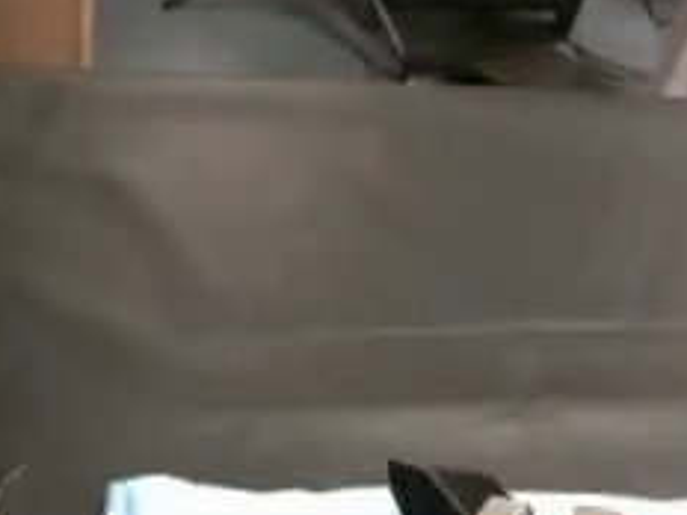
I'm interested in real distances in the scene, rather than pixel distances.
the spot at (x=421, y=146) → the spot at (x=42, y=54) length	1.161 m
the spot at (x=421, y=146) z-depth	0.410 m
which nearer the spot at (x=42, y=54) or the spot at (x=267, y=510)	the spot at (x=267, y=510)
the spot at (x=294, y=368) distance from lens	0.299 m
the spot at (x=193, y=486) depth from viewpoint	0.255 m
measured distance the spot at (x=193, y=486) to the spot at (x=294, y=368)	0.058 m
